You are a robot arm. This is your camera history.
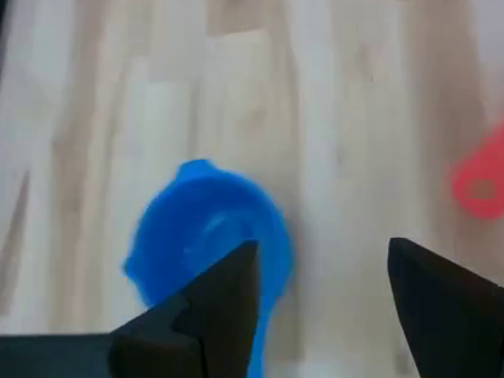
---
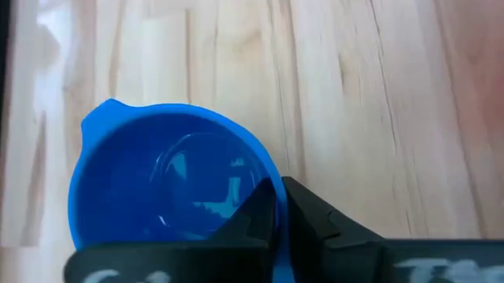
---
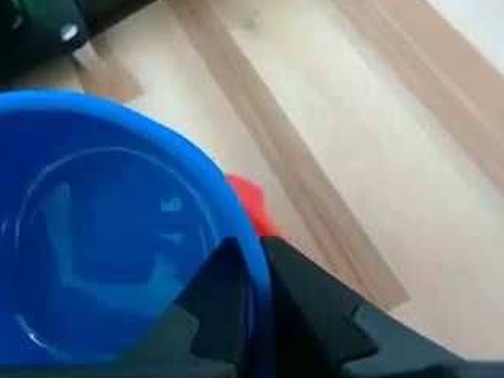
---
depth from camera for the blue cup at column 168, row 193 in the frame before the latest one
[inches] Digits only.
5.0

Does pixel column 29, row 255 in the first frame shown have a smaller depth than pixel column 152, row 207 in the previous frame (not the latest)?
Nope.

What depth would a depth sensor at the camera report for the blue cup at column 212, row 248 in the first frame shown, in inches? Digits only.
9.6

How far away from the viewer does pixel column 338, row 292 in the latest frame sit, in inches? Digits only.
3.1

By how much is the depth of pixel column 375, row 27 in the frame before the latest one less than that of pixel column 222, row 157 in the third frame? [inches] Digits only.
4.1

